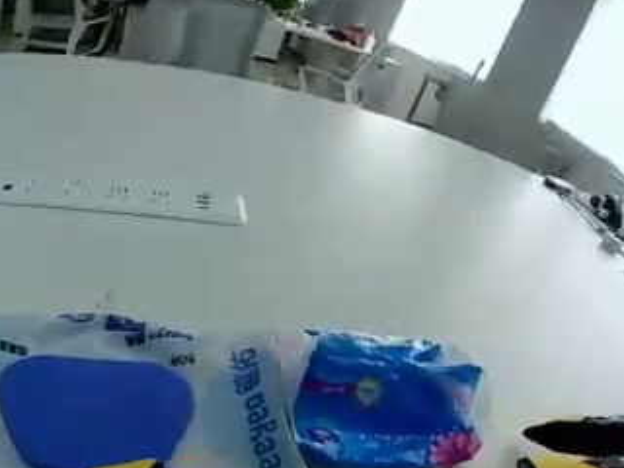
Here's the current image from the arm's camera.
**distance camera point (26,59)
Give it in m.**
~0.653 metres.

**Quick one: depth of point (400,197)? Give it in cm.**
~57.4 centimetres.

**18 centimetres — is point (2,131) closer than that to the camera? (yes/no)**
No.

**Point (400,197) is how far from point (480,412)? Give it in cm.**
~35.5 centimetres.

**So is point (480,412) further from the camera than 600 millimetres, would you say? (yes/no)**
No.

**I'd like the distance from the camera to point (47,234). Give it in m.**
~0.281 metres.

